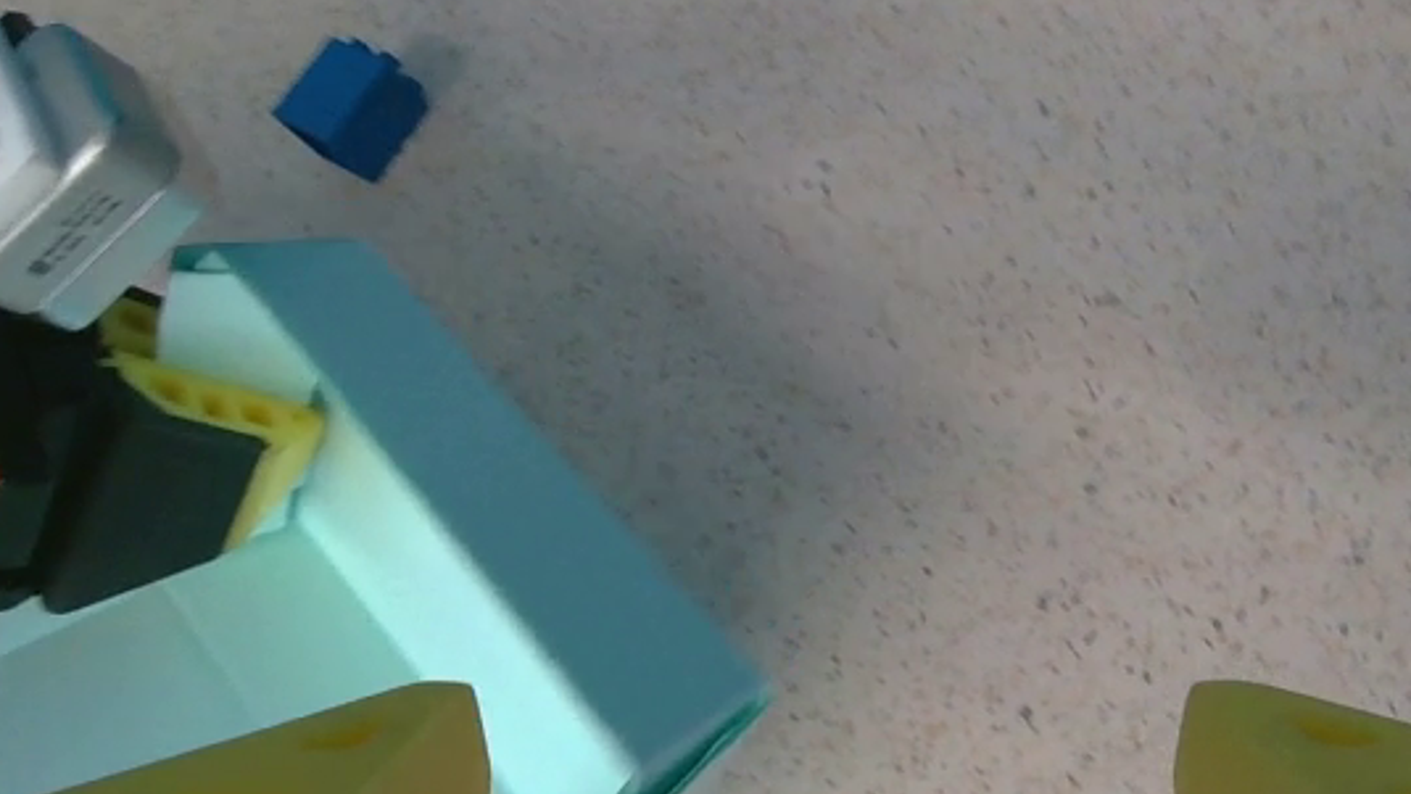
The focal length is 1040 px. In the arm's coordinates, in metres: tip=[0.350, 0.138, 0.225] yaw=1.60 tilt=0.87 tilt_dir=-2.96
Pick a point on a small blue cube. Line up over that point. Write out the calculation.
Small blue cube: pixel (352, 106)
Going straight down, the gripper lands at: (970, 764)
Error right in the picture ≈ -0.209 m
Error up in the picture ≈ 0.227 m
Picture right, in the arm's axes = (cos(yaw), sin(yaw)) = (cos(1.60), sin(1.60)) = (-0.029, 1.000)
Picture up, in the arm's axes = (-sin(yaw), cos(yaw)) = (-1.000, -0.029)
Move = error right × picture right + error up × picture up = -0.209 × (-0.029, 1.000) + 0.227 × (-1.000, -0.029) = (-0.221, -0.216) m
New position = tip + move = (0.350, 0.138) + (-0.221, -0.216) = (0.129, -0.078) m
Distance to move = √((-0.221)² + (-0.216)²) = 0.309 m
Already lined up (within 0.02 m)? 0.309 ≥ 0.02, so no
